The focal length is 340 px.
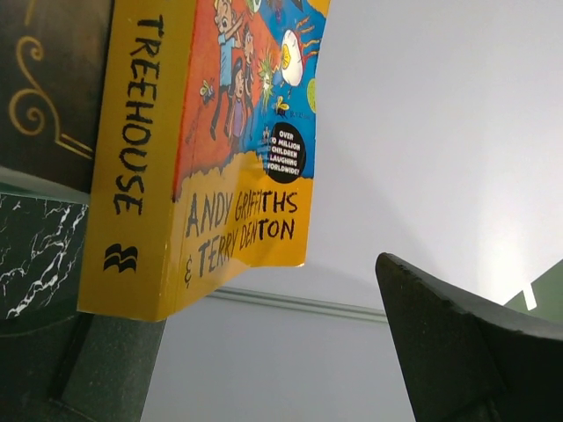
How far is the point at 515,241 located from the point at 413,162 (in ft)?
0.93

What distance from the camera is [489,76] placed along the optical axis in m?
0.38

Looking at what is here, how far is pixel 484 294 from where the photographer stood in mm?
760

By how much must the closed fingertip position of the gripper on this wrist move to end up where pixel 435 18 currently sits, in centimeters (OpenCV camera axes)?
(15.2, -21.2, 18.4)

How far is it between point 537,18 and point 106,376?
443mm

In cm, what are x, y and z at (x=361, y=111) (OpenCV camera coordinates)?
(10.0, -13.0, 43.2)

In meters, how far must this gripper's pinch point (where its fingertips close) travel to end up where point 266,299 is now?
0.70

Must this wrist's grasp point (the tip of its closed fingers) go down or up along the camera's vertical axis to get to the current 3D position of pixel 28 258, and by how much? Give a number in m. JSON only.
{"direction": "down", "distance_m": 0.052}

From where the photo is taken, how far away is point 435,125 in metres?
0.44

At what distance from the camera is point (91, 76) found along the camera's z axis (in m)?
0.07

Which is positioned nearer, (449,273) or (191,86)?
(191,86)

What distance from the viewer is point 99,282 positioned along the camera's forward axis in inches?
2.78

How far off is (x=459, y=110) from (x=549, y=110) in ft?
0.34

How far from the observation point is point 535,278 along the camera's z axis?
2.263ft

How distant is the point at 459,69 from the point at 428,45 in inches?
1.93

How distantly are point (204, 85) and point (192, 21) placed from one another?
0.043 ft

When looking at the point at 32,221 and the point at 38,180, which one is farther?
the point at 32,221

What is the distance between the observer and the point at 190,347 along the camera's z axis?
0.80m

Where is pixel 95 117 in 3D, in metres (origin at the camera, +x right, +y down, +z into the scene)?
(-0.039, -0.020, 0.071)

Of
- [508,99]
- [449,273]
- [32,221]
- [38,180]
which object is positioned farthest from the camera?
[449,273]

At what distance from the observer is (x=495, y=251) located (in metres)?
0.63

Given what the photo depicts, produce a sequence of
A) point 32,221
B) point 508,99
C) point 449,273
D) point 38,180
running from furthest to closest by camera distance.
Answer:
point 449,273 → point 32,221 → point 508,99 → point 38,180

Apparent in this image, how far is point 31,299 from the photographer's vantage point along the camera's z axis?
55.8 centimetres

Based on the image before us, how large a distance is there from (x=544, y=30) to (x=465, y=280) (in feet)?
1.70

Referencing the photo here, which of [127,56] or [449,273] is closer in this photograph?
[127,56]

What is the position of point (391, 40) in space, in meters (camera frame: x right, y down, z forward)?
(0.114, -0.182, 0.355)

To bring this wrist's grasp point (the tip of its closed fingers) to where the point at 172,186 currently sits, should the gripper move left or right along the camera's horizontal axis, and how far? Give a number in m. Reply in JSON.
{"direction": "left", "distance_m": 0.021}
